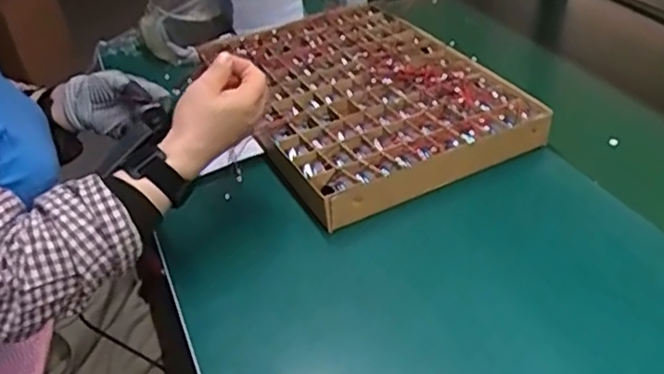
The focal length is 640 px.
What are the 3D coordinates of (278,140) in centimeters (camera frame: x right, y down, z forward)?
(-6.0, -5.2, 72.3)

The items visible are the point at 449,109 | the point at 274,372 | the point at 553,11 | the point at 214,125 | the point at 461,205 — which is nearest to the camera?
the point at 274,372

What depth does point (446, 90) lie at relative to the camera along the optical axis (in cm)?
78.1

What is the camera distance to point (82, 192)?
546mm

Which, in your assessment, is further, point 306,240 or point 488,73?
point 488,73

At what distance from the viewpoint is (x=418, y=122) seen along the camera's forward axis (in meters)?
0.733

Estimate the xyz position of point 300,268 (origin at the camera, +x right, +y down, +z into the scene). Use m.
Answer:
(-0.030, 0.078, 0.614)

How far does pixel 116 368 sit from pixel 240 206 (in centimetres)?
23.2

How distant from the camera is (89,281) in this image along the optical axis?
53.8cm

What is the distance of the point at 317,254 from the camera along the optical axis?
629mm

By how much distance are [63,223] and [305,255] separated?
220 millimetres

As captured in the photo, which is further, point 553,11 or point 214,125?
point 553,11

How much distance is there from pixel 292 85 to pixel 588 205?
0.394 metres

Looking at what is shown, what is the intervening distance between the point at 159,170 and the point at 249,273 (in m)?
0.126

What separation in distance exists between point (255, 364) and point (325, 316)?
0.072 m

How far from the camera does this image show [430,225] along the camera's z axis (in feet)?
2.070

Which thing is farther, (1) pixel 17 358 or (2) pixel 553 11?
(2) pixel 553 11

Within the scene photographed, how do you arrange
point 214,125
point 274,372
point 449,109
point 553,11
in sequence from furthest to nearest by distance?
point 553,11 → point 449,109 → point 214,125 → point 274,372

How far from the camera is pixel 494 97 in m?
0.757

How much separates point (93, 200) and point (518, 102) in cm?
47.4

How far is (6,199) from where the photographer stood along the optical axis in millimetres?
537

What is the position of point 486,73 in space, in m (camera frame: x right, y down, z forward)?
(0.198, -0.145, 0.814)

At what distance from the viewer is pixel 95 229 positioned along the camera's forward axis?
53.4cm
